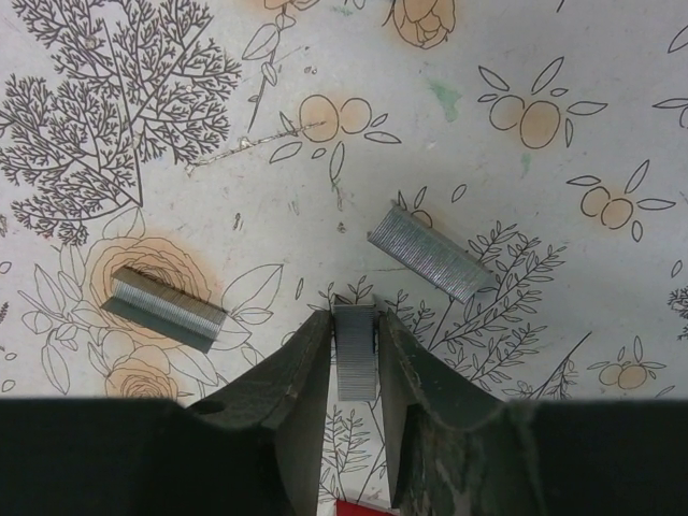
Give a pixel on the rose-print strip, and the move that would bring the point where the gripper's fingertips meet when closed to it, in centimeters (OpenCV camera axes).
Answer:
[165,309], offset (-5.8, -0.4, -0.5)

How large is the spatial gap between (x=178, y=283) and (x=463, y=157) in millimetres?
96

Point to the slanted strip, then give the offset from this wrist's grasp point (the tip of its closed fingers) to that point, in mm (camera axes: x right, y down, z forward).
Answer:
[430,253], offset (22, -21, -15)

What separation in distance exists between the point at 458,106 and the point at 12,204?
13.4 centimetres

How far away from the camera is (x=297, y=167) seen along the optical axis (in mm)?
134

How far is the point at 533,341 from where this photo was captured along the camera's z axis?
15.2 centimetres

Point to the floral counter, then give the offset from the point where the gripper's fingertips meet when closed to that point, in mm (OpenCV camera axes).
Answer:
[595,129], offset (66, -55, -23)

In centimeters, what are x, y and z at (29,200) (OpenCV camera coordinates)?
(-9.4, -1.7, 14.1)

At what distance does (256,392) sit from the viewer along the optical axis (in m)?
0.080

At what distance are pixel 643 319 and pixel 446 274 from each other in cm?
6.9

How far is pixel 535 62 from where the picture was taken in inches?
4.76

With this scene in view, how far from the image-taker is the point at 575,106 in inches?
4.90

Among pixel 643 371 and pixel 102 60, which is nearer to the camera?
pixel 102 60

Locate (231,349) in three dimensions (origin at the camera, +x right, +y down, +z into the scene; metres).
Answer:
(-0.038, 0.031, 0.158)

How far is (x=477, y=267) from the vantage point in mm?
137

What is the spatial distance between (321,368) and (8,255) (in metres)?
0.109

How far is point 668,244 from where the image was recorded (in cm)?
13.7

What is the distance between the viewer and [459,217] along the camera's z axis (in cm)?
13.7

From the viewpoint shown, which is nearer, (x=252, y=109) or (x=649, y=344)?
(x=252, y=109)

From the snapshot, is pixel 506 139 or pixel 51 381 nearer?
pixel 506 139
